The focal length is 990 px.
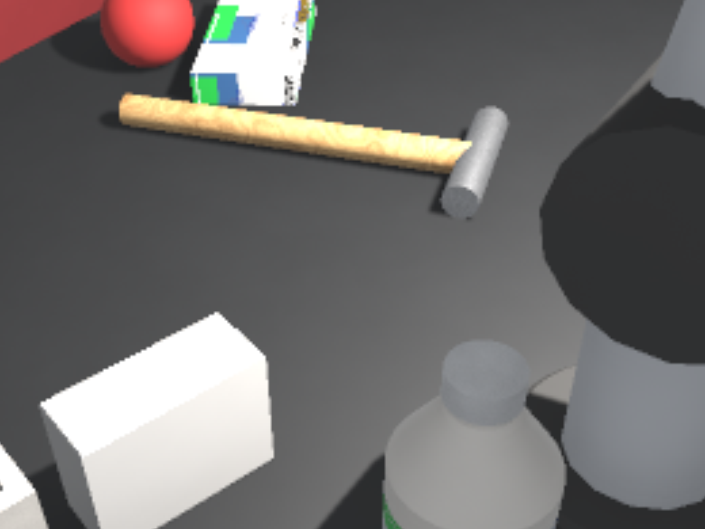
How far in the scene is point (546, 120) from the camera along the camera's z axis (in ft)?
2.65

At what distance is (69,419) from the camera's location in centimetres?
45.0

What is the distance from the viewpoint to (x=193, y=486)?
49.8 cm

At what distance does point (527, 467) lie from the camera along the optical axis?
14.17 inches

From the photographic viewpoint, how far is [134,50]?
0.85 m
